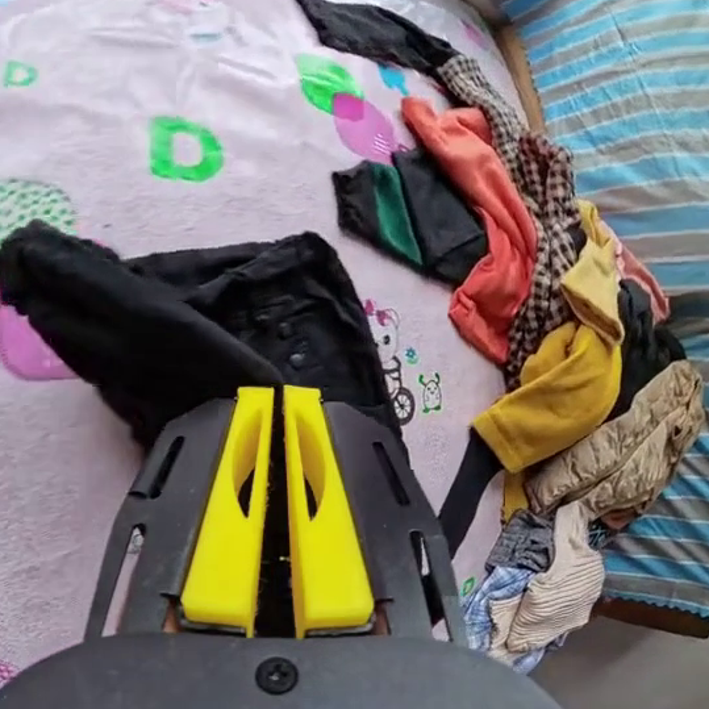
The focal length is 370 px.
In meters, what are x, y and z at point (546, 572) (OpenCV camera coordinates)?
(0.386, 0.388, 0.587)

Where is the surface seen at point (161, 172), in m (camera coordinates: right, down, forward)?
(-0.173, -0.179, 0.298)

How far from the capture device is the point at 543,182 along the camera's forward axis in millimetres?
592

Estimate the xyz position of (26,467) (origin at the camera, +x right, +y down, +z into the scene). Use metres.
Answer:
(-0.247, 0.083, 0.198)

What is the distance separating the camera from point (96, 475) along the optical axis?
235mm

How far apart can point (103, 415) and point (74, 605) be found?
6.72 inches

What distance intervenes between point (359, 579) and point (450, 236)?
54.6 centimetres

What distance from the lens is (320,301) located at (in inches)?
14.61

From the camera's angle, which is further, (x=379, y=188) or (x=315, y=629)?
(x=379, y=188)

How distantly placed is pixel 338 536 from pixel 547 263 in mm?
600

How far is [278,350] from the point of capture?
341mm

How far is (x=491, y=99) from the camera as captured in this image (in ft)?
2.012

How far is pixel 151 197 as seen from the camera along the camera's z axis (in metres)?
0.291

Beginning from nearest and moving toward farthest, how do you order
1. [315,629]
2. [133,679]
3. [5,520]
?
[133,679]
[315,629]
[5,520]

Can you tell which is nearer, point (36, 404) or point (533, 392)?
point (36, 404)

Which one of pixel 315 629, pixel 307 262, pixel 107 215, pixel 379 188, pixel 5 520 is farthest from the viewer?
pixel 379 188

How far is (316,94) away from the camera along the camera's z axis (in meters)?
0.440

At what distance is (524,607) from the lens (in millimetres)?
574

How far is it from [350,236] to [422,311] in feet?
0.486

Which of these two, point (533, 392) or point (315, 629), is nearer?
point (315, 629)

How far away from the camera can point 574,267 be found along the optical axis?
1.743 ft

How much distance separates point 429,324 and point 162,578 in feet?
1.639

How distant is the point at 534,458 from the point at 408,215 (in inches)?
16.73
